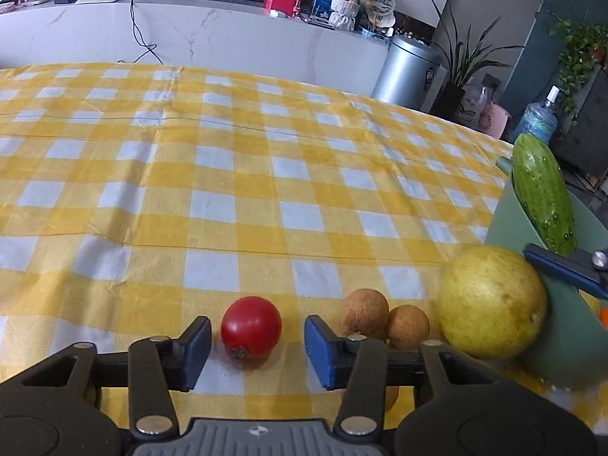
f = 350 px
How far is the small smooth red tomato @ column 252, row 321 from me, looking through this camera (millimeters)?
154 mm
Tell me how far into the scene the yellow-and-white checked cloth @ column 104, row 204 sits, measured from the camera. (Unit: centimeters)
21.2 cm
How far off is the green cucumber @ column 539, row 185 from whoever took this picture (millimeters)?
156 mm
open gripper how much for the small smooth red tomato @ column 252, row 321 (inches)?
1.1 in
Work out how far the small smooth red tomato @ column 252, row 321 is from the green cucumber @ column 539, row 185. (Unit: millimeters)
186 mm
